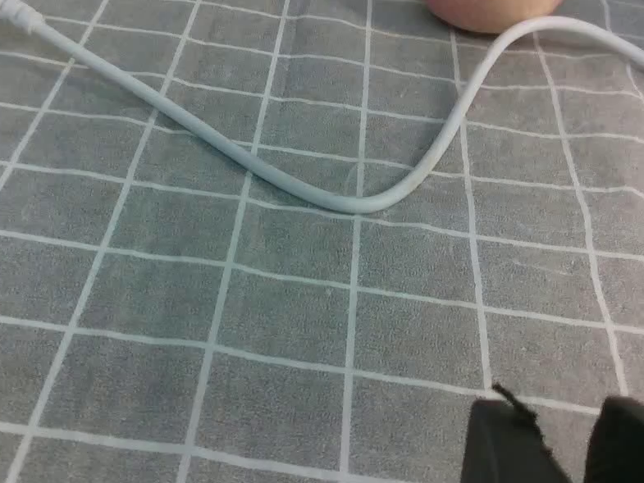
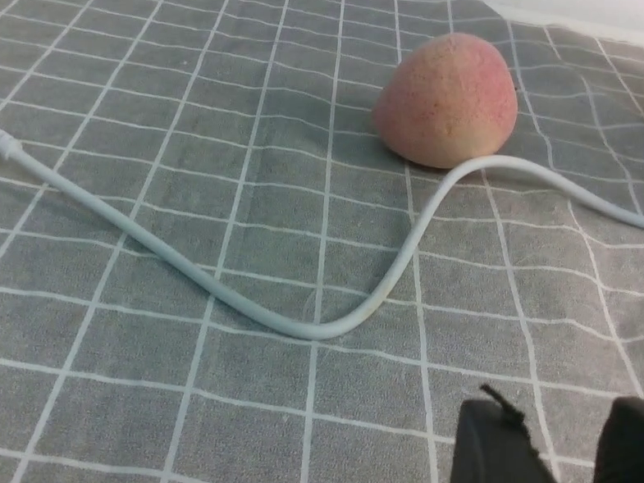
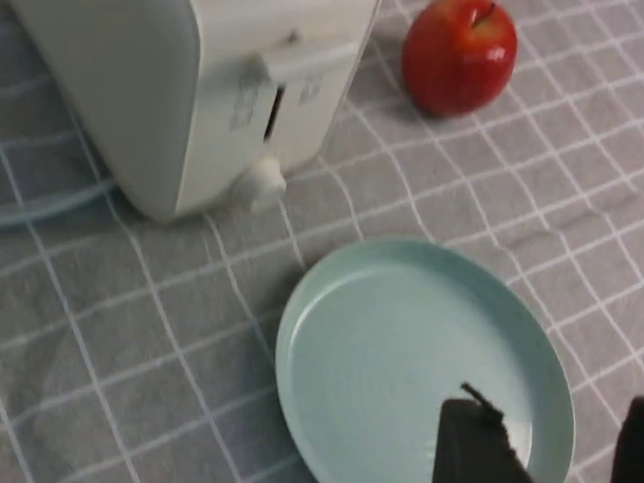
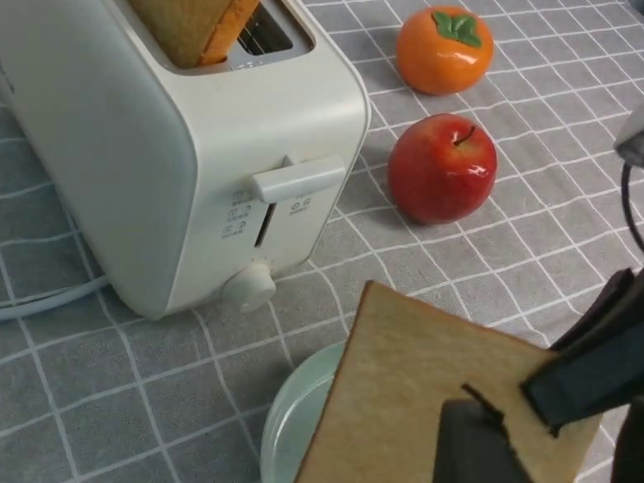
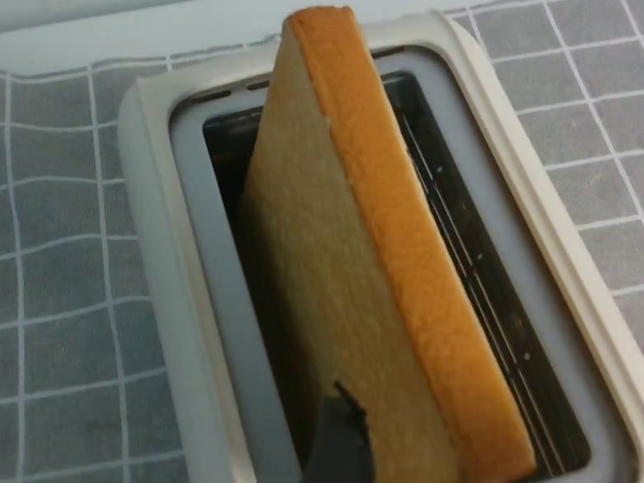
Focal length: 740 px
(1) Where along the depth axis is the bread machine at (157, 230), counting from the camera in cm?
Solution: 20.6 cm
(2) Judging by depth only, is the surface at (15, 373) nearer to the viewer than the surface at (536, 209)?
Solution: nope
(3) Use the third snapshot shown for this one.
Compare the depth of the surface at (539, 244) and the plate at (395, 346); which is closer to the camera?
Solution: the plate at (395, 346)
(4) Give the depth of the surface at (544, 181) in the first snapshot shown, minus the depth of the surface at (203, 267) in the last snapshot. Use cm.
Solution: 13.4 cm
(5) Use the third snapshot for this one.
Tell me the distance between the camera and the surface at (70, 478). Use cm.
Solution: 35.0 cm
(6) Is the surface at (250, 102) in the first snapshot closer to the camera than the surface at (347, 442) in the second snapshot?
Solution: nope
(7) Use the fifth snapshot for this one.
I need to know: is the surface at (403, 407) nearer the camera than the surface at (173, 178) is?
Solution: yep
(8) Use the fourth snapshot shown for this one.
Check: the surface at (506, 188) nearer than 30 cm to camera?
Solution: nope
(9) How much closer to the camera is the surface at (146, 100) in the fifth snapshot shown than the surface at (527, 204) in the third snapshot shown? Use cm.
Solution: 35.5 cm
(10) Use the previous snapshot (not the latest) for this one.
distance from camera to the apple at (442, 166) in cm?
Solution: 54.1 cm
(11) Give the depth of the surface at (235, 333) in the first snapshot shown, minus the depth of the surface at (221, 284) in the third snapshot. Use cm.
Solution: -19.6 cm
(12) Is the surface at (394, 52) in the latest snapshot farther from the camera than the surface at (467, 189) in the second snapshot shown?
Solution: nope
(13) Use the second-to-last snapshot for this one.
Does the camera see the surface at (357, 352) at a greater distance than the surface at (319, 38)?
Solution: nope
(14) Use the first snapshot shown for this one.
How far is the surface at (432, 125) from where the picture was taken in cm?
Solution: 34.9 cm
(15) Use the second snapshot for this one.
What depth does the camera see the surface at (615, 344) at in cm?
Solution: 36.0 cm
